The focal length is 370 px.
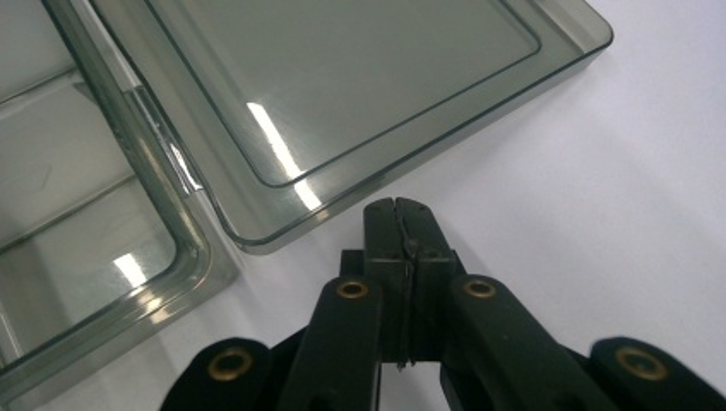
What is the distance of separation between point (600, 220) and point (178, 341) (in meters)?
0.130

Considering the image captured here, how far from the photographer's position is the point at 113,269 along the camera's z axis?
0.109 meters

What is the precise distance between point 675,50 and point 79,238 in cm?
20.9

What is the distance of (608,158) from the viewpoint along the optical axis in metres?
0.120

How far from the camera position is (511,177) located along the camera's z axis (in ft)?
0.389

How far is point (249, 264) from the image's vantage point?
0.366ft

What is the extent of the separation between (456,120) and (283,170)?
0.059 m

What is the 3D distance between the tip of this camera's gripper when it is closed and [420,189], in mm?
18

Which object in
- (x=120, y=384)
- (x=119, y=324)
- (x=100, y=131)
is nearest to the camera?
(x=119, y=324)

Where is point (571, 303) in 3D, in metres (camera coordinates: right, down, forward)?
(0.061, 0.028, 0.107)

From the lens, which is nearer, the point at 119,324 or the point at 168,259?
the point at 119,324

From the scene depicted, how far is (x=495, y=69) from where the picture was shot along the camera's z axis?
12.9 cm

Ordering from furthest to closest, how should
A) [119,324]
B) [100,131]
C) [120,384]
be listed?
1. [100,131]
2. [120,384]
3. [119,324]

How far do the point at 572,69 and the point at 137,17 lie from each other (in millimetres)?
153

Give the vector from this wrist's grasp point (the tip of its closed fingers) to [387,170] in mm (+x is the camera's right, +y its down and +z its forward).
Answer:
(-1, -20, 5)

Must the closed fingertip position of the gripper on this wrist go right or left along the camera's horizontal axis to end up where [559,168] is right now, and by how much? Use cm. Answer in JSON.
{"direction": "right", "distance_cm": 5.5}

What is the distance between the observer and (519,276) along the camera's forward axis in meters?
0.110

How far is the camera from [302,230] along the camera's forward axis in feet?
0.376

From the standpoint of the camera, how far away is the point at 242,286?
110 millimetres

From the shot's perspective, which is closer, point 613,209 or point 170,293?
point 170,293

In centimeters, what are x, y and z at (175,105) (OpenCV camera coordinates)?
(-6.2, -3.4, 12.4)

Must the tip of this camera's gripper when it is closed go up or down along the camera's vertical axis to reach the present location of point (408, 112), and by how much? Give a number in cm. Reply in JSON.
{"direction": "up", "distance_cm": 4.0}

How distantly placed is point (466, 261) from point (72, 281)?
0.381 feet

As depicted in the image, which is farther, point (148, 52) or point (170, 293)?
point (148, 52)

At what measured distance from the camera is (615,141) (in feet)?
0.399

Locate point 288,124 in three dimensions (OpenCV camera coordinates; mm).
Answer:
(-24, -27, 123)

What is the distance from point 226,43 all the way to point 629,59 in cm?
14.3
